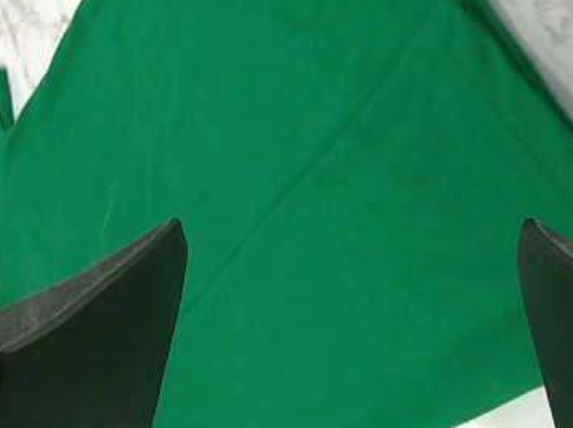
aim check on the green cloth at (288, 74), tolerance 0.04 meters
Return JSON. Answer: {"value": false}
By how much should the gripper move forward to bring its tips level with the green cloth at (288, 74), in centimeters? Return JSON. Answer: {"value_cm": 13.5}
